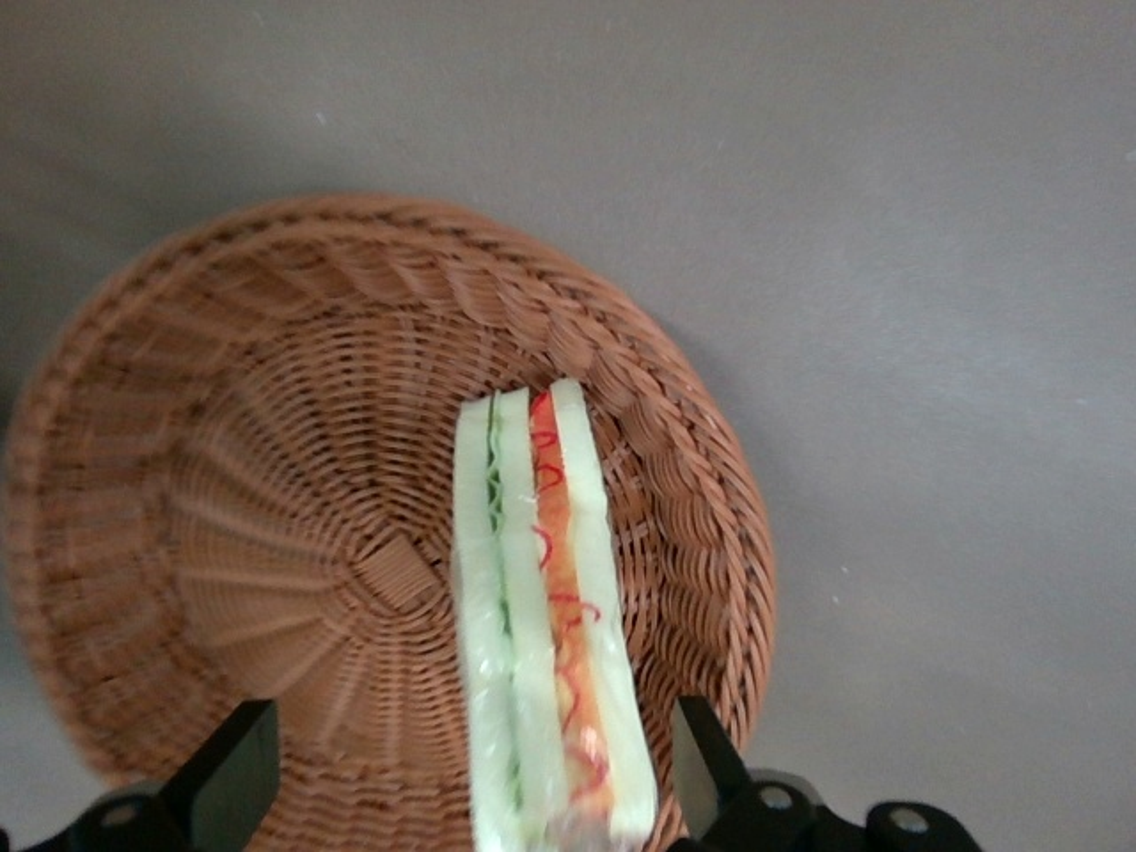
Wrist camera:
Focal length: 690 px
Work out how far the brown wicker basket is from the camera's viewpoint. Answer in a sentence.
The brown wicker basket lies at roughly 280 mm from the camera.
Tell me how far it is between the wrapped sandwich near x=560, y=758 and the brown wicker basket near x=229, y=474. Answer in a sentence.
The Euclidean distance from the wrapped sandwich near x=560, y=758 to the brown wicker basket near x=229, y=474 measures 183 mm.
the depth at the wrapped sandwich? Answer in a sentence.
Seen from the camera, the wrapped sandwich lies at a depth of 179 mm.
